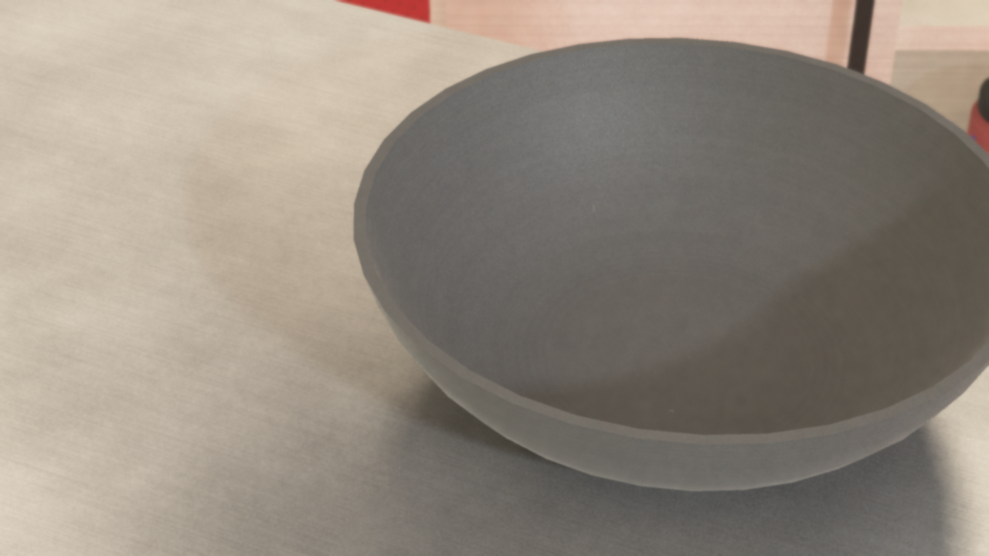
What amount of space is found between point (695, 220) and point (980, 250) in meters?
0.08

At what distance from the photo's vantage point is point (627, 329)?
0.53 m

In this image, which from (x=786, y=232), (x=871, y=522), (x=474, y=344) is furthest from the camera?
(x=786, y=232)

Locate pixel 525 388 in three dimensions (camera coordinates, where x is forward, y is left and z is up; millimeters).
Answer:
(513, -7, -27)

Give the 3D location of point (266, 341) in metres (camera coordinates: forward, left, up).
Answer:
(0.534, 0.058, -0.016)

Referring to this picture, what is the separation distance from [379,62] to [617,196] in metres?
0.11

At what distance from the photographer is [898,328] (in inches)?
20.54

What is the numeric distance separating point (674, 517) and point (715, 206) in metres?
0.11

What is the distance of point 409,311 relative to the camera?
1.647 feet

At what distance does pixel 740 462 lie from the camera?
443 mm

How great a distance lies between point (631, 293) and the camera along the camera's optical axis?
0.55 m

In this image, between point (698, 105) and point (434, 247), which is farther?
point (698, 105)

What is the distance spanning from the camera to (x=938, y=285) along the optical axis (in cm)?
52.1

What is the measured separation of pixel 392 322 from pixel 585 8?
81.0 centimetres

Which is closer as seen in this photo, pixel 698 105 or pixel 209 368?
pixel 209 368

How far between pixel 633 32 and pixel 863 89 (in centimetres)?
72.8

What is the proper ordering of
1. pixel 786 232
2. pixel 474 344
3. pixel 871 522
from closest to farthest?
pixel 871 522
pixel 474 344
pixel 786 232

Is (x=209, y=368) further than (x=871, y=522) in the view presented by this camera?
Yes

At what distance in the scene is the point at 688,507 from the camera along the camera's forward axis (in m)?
0.49

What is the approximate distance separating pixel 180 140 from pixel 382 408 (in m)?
0.13

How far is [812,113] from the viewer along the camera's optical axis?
556mm

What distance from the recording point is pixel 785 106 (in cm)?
55.9

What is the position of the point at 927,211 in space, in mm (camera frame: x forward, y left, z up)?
(533, -110, 17)
